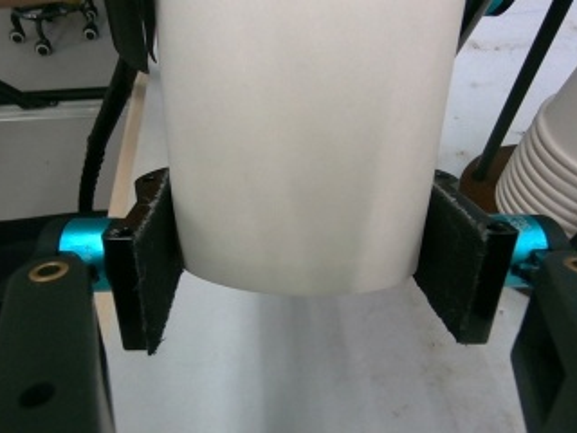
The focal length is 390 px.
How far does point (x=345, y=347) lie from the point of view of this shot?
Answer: 17 cm
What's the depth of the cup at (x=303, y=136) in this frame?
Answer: 7 cm
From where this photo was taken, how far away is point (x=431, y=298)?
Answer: 10 cm
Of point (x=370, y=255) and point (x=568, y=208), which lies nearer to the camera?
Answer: point (x=370, y=255)
